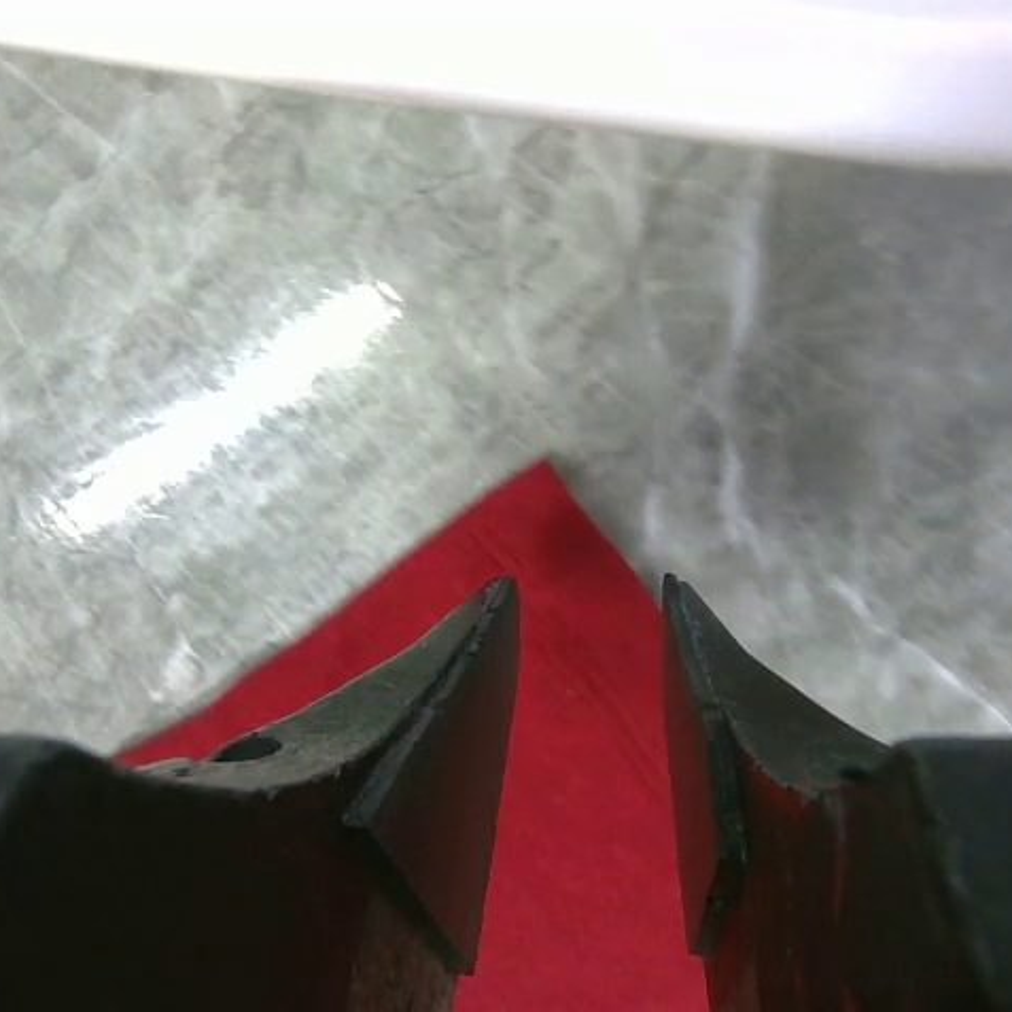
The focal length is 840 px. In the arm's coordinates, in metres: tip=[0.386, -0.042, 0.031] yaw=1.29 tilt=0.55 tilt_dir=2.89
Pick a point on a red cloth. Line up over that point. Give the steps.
Red cloth: at (584, 900)
Spot straight below the gripper: (593, 559)
Gap right in the picture: about -0.003 m
Gap up in the picture: about -0.087 m
Picture right, in the arm's axes = (cos(yaw), sin(yaw)) = (cos(1.29), sin(1.29)) = (0.277, 0.961)
Picture up, in the arm's axes = (-sin(yaw), cos(yaw)) = (-0.961, 0.277)
Move = gap right * picture right + gap up * picture up = -0.003 * (0.277, 0.961) + (-0.087) * (-0.961, 0.277) = (0.083, -0.027) m
New position = tip + move = (0.386, -0.042) + (0.083, -0.027) = (0.469, -0.069) m
Length of the move = sqrt(0.083^2 + (-0.027)^2) = 0.087 m
Lined up already (within 0.02 m)? 0.087 >= 0.02, so no
